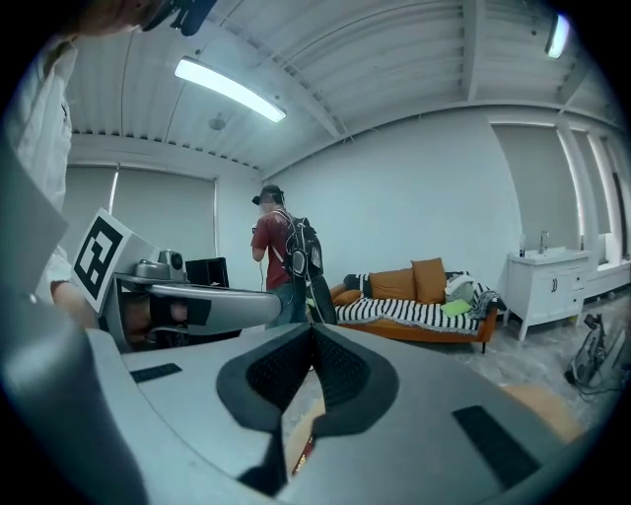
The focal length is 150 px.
Estimate the real-world distance between point column 350, row 180 and point column 447, row 205. Answer: 1.36 m
Camera-to-point column 343, row 234 range? Answer: 2.20 m
Tell me the distance between point column 343, row 234 and point column 318, row 118. Answer: 1.66 m
dist point column 399, row 276 to point column 307, row 190? Answer: 2.04 m
Distance of point column 447, row 205 from the lens? Answer: 1.39 m
